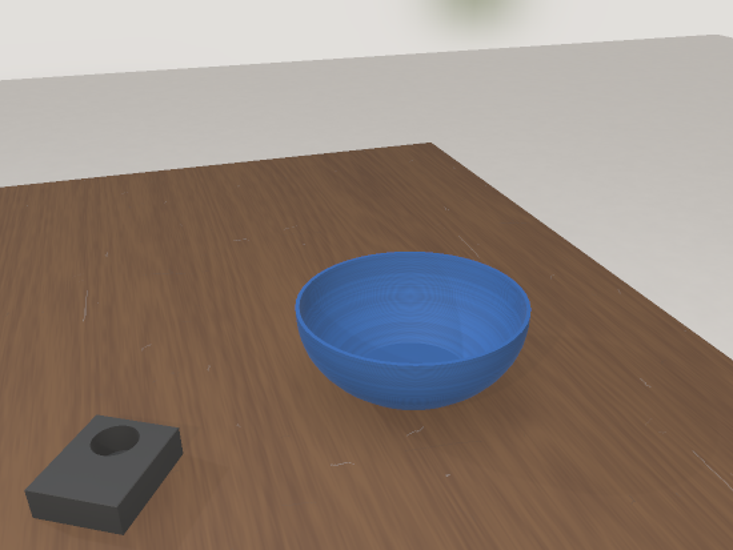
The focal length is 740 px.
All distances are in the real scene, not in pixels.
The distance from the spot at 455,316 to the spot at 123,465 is 0.248 m.
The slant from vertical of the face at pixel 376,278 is 15 degrees.
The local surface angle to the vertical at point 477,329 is 44 degrees.
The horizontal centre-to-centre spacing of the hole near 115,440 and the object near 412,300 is 0.191 m.
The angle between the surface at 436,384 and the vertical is 11 degrees.
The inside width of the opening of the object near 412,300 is 0.145 m.
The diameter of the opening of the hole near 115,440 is 0.026 m.
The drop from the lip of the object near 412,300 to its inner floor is 0.056 m.
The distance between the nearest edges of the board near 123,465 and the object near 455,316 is 0.086 m.
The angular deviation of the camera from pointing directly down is 63 degrees.
